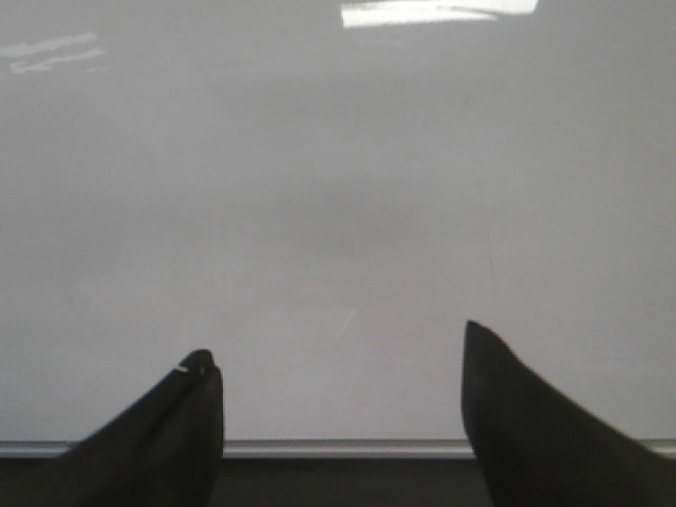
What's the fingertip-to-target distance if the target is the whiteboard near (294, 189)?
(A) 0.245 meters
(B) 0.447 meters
(A)
